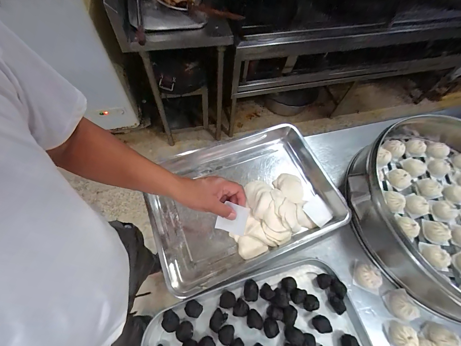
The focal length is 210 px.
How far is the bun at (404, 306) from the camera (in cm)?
48.9
